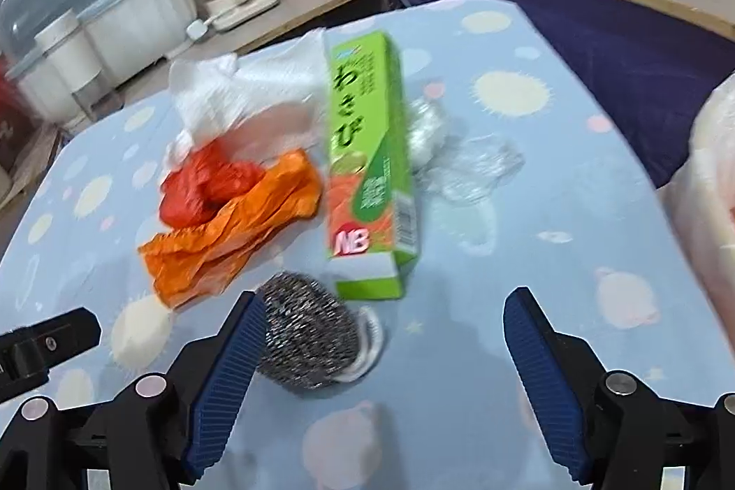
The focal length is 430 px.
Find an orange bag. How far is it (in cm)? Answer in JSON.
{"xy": [228, 234], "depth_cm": 27.3}
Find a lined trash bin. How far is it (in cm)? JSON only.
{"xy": [731, 111], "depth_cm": 23.3}
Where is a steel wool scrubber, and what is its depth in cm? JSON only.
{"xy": [306, 342], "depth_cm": 18.2}
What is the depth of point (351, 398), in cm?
20.1
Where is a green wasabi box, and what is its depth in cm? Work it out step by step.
Pixel: (372, 160)
Edges: (330, 165), (411, 165)
Span in pixels = 411 - 330 = 81 px
Physical span ≈ 4.8 cm
Distance = focal length * physical span / span in pixels = 430 * 4.8 / 81 = 25.5 cm
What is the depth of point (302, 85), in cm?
31.2
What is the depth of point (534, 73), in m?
0.351
